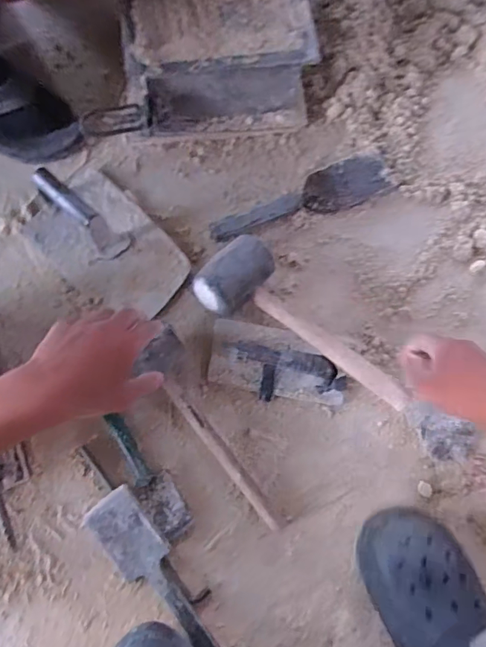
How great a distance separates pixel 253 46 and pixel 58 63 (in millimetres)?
370

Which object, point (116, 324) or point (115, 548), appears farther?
point (115, 548)

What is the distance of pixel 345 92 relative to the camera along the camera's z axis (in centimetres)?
71.9

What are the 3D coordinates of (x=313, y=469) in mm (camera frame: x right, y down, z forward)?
(91, 188, 592)

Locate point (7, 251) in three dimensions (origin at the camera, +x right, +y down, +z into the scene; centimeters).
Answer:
(-33.3, -10.1, 65.6)

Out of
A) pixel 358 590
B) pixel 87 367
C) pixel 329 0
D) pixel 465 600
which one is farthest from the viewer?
pixel 329 0

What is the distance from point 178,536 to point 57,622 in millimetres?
163

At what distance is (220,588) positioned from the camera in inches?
20.67

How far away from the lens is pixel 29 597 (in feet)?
1.640

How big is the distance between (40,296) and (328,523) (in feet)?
1.590

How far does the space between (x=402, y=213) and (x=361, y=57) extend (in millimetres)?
241

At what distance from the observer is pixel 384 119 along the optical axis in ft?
2.398

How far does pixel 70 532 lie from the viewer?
0.529m

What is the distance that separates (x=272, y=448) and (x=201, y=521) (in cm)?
12.7

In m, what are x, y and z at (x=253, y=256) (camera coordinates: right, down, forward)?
(0.012, -0.080, 0.574)

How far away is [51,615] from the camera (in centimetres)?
49.5

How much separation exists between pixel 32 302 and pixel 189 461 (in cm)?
30.6

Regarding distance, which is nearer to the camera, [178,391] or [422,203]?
[178,391]

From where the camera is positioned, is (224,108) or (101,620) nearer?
(101,620)

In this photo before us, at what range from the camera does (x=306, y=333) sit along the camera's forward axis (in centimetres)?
56.8

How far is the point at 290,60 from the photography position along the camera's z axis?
60.9 cm

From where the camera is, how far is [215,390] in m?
0.602

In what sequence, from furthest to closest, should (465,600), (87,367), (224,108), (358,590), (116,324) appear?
(224,108) > (358,590) > (465,600) > (116,324) > (87,367)
